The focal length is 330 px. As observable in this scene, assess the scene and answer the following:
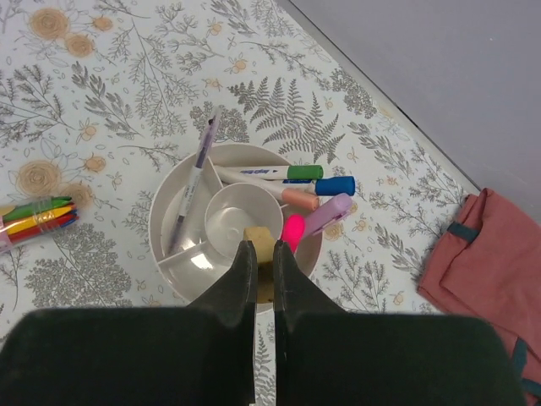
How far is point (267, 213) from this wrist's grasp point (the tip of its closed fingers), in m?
0.121

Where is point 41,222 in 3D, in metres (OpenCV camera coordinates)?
(-0.209, 0.014, 0.300)

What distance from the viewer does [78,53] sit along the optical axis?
0.374 m

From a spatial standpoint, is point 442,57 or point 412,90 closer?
point 442,57

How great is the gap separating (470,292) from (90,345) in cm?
46.1

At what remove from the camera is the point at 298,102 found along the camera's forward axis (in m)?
0.424

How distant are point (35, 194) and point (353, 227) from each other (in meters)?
0.351

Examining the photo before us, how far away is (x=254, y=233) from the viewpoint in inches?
5.87

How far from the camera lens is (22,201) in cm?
33.2

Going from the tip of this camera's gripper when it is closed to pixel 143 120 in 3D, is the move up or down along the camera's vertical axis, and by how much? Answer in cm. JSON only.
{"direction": "up", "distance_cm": 11.7}

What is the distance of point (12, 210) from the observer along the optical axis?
296mm

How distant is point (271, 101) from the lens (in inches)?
16.35

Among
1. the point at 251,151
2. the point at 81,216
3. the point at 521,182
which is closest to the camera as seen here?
the point at 251,151

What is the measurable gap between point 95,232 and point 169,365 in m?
0.355

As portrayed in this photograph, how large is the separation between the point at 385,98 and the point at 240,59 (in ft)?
0.699

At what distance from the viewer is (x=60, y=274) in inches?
12.86

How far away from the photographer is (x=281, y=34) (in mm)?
439

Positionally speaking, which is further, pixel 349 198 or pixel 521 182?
pixel 521 182

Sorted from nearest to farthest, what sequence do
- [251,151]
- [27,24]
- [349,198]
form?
[349,198]
[251,151]
[27,24]

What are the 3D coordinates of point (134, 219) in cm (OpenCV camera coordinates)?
(-14.5, 1.4, 35.2)

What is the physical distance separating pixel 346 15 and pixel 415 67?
11.3 centimetres

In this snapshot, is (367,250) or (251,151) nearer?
(251,151)

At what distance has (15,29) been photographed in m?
0.364

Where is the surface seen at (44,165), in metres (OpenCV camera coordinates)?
(-0.236, -0.043, 0.343)

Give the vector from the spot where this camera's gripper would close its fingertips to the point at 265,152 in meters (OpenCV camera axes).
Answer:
(-0.003, -0.068, 0.153)

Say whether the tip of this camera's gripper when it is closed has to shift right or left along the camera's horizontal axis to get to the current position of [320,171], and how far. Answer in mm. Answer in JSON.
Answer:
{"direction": "right", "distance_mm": 44}

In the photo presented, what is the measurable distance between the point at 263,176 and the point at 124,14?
0.915 ft
